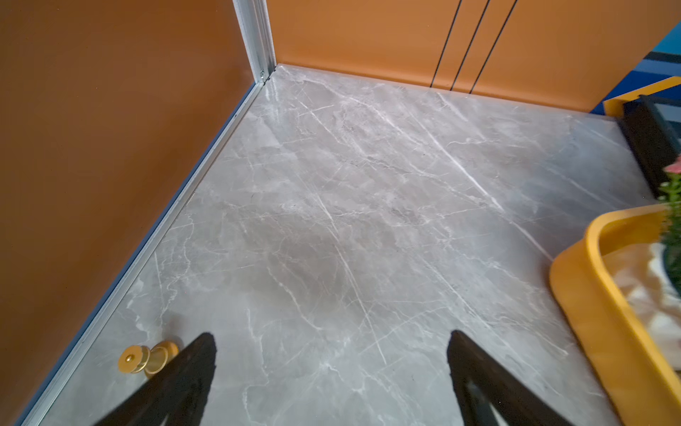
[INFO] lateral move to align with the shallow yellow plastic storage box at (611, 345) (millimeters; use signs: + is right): +218
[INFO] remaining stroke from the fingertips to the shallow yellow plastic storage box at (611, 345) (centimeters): 5.9
